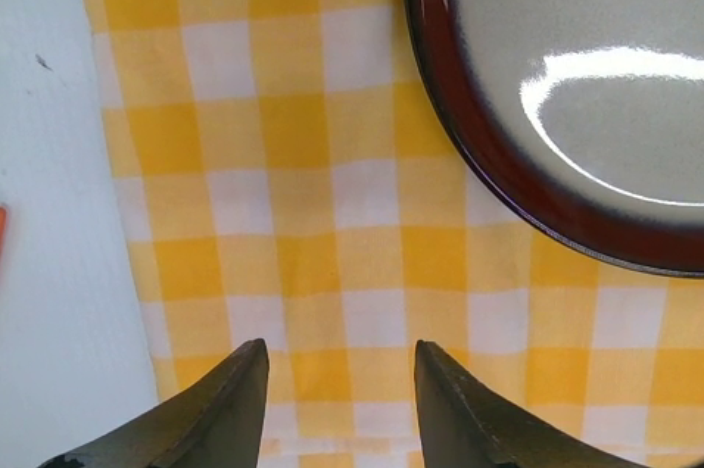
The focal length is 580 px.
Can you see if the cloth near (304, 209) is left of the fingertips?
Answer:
yes
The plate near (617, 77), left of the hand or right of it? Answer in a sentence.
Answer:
With the gripper as reference, the plate near (617, 77) sits to the right.
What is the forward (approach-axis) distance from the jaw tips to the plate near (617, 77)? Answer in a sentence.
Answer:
In the pointing direction, the distance still to close between the jaws and the plate near (617, 77) is 8.5 centimeters.
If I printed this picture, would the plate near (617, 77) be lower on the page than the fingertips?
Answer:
No.
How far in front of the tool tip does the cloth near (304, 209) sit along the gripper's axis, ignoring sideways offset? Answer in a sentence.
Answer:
The along-axis distance from the fingertips to the cloth near (304, 209) works out to 7.6 centimeters.
